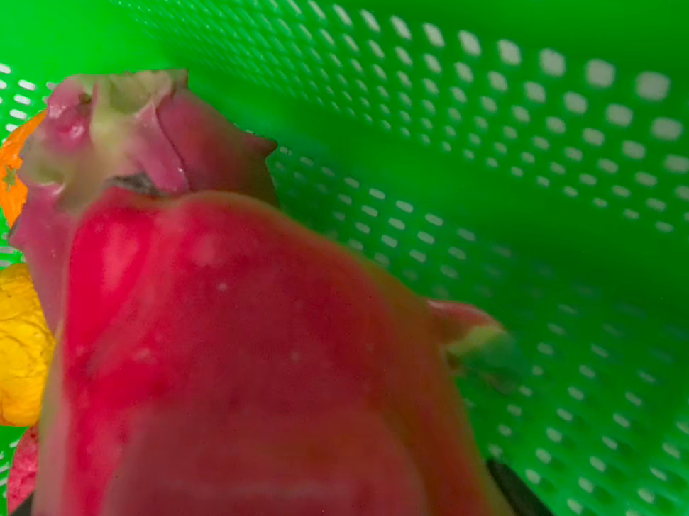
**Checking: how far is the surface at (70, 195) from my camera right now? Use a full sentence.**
The surface at (70, 195) is at a depth of 0.120 m.

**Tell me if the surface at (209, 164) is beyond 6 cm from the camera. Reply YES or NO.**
YES

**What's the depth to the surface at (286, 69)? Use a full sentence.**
The surface at (286, 69) has a depth from the camera of 0.157 m.

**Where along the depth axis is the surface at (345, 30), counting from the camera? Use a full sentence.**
From where the picture was taken, the surface at (345, 30) is about 0.108 m away.

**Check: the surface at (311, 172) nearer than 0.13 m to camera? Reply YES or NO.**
NO

